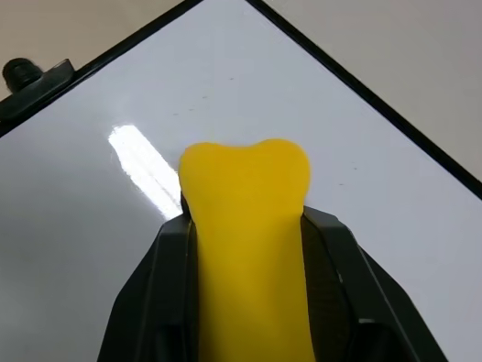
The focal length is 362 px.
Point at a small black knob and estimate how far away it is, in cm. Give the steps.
Pixel: (23, 73)
Edges: (6, 81), (33, 64)
Apparent span = √((33 - 6)² + (81 - 64)²) = 32 px
Real span ≈ 1.1 cm
Depth = focal length × real span / apparent span = 362 × 1.1 / 32 = 12.4 cm
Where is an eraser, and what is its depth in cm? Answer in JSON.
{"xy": [250, 274], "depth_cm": 8.7}
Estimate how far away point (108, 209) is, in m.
0.111
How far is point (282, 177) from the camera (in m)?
0.095
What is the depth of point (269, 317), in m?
0.084
